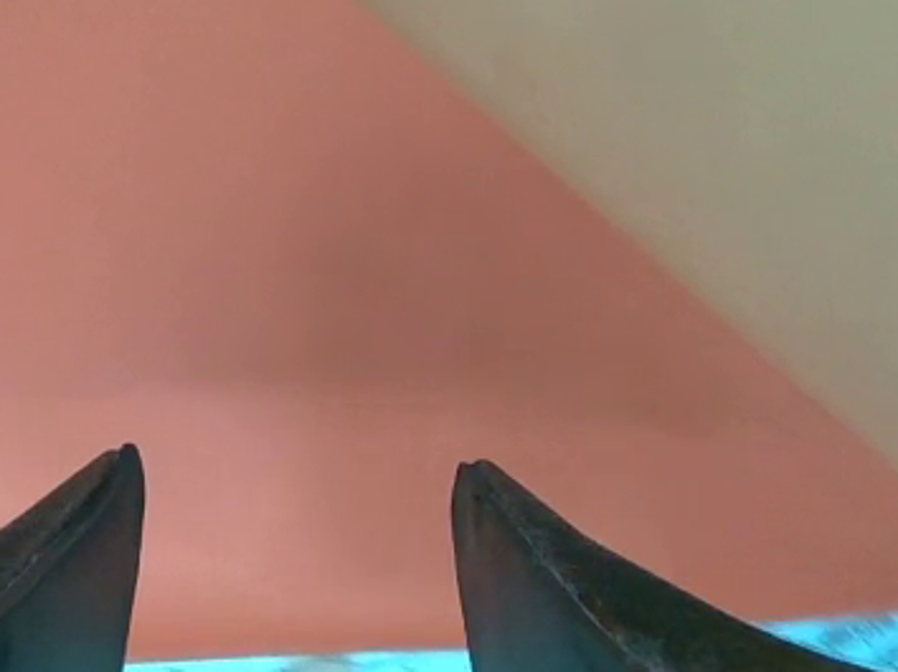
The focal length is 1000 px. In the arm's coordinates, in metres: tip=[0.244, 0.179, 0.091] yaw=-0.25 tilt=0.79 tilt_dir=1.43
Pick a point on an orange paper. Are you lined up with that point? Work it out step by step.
Orange paper: pixel (130, 191)
Where the gripper would land if lowered straight down: (336, 409)
Error right in the image ≈ -0.048 m
Error up in the image ≈ 0.049 m
Image right, in the arm's axes = (cos(yaw), sin(yaw)) = (cos(-0.25), sin(-0.25)) = (0.969, -0.247)
Image up, in the arm's axes = (-sin(yaw), cos(yaw)) = (0.247, 0.969)
Move = error right · image right + error up · image up = -0.048 · (0.969, -0.247) + 0.049 · (0.247, 0.969) = (-0.034, 0.059) m
Target = tip + move = (0.244, 0.179) + (-0.034, 0.059) = (0.210, 0.238) m
Length of the move = √((-0.034)² + 0.059²) = 0.068 m
Lined up (within 0.02 m)? 0.068 ≥ 0.02, so no
